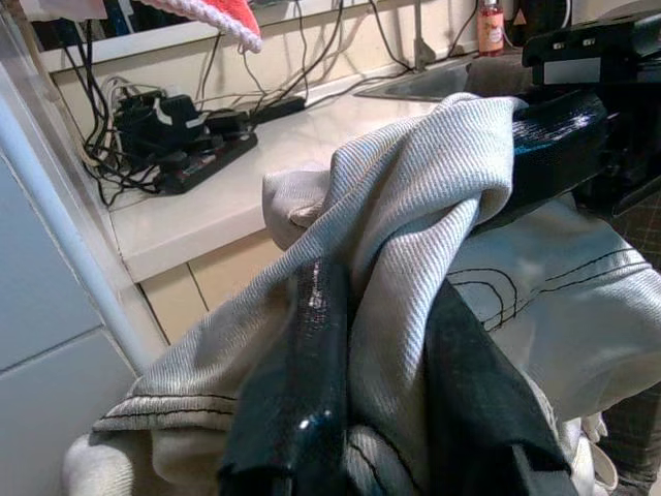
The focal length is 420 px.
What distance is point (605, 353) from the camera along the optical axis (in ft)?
0.48

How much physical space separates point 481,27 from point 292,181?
114.4 centimetres

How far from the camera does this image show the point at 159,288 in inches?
20.61

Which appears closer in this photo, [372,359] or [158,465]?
[372,359]

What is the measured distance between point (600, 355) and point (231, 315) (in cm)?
12.8

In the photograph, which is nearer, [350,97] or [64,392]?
[64,392]

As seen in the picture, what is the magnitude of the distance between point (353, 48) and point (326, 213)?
39.91 inches

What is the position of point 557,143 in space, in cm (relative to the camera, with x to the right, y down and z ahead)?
(6.0, -2.8, 11.3)

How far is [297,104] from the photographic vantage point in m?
0.93

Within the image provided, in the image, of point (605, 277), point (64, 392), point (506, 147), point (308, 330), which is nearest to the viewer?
point (308, 330)

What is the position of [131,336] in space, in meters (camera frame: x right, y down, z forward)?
(-0.121, 0.054, 0.251)

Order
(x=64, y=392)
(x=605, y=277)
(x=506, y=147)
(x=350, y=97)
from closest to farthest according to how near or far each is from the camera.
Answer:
(x=506, y=147) → (x=605, y=277) → (x=64, y=392) → (x=350, y=97)

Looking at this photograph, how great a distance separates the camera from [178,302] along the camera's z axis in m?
0.54

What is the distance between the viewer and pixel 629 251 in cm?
14.3

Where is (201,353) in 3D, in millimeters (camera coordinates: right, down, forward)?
(-34, 28, 109)

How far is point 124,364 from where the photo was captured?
0.828 feet

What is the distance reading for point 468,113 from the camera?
0.299 feet

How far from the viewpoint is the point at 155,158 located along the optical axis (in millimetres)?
728

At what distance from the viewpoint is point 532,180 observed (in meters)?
0.11

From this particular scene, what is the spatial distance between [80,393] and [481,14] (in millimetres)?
1178

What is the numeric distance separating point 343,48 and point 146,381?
40.01 inches

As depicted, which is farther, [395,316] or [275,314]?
[275,314]
